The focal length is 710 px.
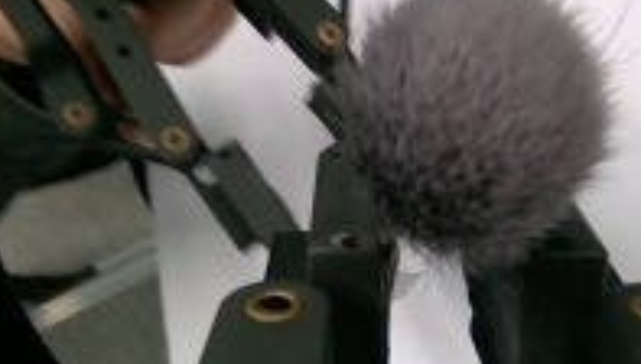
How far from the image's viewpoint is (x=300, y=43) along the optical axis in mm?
177

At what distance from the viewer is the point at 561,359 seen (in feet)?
0.257

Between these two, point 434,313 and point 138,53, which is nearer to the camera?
point 138,53

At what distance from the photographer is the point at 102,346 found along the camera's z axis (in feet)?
4.024

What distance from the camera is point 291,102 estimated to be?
36.7cm

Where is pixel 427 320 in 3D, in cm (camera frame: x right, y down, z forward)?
(3.7, 4.8, 24.7)

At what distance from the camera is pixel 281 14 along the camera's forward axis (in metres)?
0.173

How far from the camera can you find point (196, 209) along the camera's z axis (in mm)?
338

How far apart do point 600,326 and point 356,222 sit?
29 mm

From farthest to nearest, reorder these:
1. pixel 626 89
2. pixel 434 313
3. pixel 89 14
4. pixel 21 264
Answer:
1. pixel 21 264
2. pixel 626 89
3. pixel 434 313
4. pixel 89 14

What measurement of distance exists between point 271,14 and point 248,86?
8.55 inches

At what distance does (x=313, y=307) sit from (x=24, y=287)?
1464 millimetres

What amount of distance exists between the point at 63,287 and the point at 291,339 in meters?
1.397

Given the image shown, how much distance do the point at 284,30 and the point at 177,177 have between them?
7.73 inches

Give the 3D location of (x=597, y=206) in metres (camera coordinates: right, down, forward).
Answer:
(0.098, 0.009, 0.248)

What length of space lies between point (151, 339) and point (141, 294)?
0.112 meters

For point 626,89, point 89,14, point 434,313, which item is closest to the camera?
point 89,14

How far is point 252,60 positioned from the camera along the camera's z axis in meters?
0.408

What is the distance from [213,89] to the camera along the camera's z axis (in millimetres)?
405

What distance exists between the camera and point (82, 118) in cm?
16.6

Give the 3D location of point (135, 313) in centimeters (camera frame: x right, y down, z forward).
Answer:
(-31.7, 22.5, 124.7)

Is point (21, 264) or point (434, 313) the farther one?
point (21, 264)
